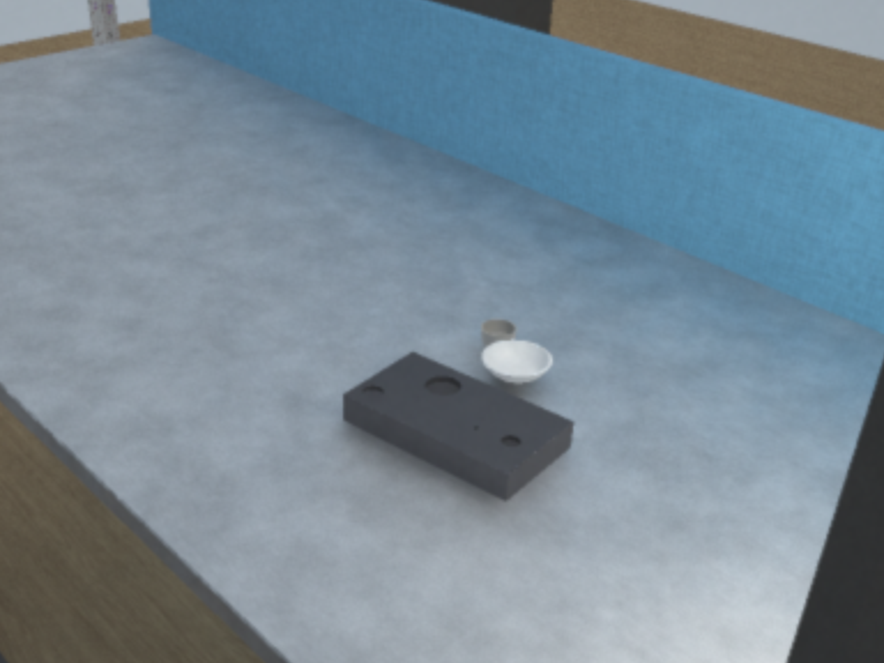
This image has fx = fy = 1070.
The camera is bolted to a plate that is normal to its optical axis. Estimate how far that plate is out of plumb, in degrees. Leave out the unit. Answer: 30
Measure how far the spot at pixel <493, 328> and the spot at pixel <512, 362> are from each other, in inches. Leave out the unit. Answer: 2.9
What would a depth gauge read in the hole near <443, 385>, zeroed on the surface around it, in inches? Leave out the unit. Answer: 0.3
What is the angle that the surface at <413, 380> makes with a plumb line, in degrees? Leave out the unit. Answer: 89
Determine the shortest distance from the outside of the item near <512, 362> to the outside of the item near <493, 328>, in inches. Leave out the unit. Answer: 0.6
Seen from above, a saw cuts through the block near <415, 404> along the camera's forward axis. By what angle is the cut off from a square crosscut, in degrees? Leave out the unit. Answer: 38
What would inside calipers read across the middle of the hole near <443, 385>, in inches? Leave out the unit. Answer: 1.5
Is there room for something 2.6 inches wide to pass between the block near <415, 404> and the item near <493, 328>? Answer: Yes.
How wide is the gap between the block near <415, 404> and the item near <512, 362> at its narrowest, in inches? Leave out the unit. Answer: 1.6
